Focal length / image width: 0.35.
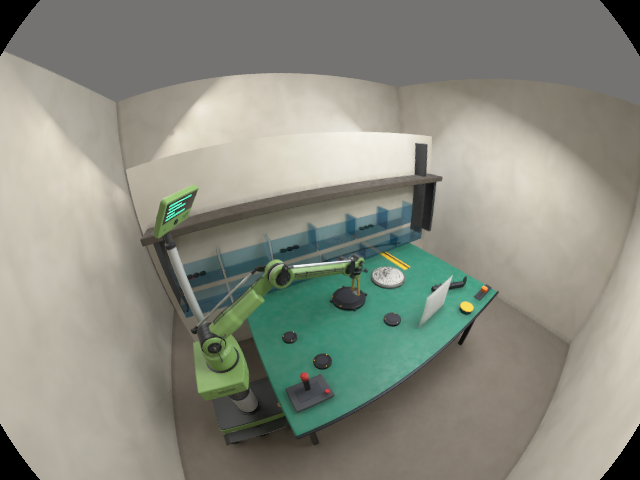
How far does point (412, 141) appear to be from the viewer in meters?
2.247

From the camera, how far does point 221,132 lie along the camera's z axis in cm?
214.9

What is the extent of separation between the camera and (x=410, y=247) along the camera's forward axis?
2.325 meters

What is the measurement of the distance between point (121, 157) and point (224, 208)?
162.7 centimetres

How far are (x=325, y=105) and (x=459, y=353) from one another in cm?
333.5

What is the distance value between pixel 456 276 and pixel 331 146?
5.395 ft

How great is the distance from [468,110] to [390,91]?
1.342m

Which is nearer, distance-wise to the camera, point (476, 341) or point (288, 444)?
point (288, 444)

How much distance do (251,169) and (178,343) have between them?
7.060 feet

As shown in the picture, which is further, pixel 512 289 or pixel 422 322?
pixel 512 289

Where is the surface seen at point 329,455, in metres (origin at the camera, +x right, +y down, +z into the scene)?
(0.070, 1.583, 1.085)

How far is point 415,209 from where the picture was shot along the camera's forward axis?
2.589m

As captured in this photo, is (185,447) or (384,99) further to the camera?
(384,99)

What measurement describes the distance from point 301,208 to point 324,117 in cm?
152.4

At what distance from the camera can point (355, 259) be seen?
1288 millimetres

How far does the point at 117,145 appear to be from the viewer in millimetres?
1535

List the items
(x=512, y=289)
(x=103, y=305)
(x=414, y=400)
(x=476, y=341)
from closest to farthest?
1. (x=103, y=305)
2. (x=414, y=400)
3. (x=476, y=341)
4. (x=512, y=289)

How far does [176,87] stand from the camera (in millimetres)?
1678

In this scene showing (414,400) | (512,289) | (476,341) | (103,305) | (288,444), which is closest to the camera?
(103,305)

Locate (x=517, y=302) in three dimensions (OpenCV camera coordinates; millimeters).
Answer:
(2620, 829, 2043)

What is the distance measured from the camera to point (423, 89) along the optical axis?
8.297ft

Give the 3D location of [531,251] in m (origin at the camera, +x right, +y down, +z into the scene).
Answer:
(2.530, 0.138, 1.802)

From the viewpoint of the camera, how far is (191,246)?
62.83 inches
